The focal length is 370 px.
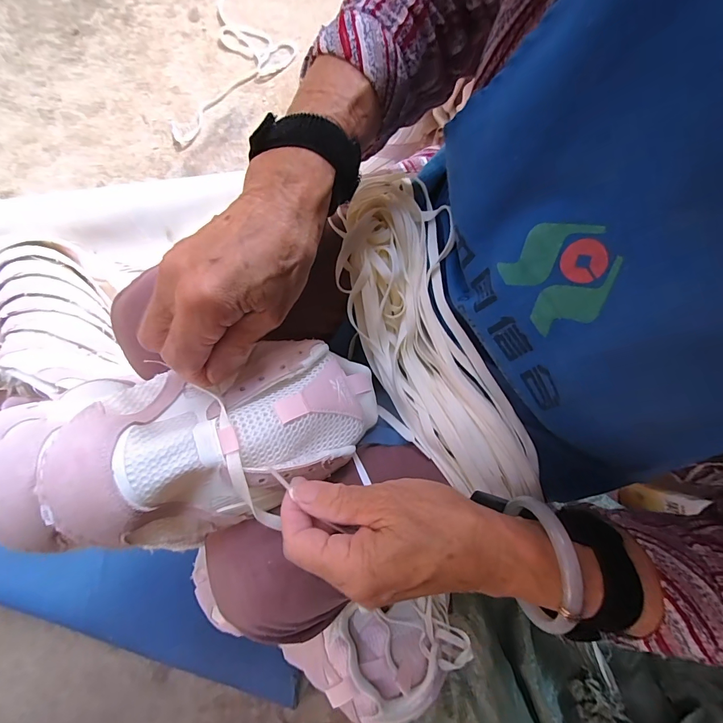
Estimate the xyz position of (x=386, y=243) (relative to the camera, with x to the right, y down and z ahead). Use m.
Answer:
(0.021, -0.099, 0.310)

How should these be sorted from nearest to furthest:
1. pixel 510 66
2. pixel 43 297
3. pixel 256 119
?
pixel 510 66, pixel 43 297, pixel 256 119

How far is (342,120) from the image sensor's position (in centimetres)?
20.4

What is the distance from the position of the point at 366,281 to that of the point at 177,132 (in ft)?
2.56

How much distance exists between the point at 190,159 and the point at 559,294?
0.85 meters

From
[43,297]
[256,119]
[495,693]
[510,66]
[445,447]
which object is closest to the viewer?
[510,66]

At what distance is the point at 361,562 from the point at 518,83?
0.876 ft

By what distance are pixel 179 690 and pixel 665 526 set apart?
0.80 meters

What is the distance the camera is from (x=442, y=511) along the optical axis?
189mm

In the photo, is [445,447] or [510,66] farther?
[445,447]

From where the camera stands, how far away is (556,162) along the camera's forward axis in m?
0.20

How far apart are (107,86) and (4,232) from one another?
1.401ft

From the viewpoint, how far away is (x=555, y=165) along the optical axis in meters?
0.20

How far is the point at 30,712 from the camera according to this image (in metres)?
0.63

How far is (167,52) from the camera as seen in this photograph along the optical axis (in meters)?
0.85

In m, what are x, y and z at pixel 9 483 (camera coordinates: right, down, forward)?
(-0.177, 0.061, 0.186)

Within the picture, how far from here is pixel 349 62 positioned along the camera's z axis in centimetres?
20.9

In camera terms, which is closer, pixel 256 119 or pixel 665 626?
pixel 665 626

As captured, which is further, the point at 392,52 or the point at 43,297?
the point at 43,297

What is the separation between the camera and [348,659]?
330 millimetres

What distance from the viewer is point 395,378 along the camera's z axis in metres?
0.32

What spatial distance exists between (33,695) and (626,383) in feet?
3.31

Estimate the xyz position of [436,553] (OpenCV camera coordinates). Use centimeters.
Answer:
(3.6, 9.3, 18.0)
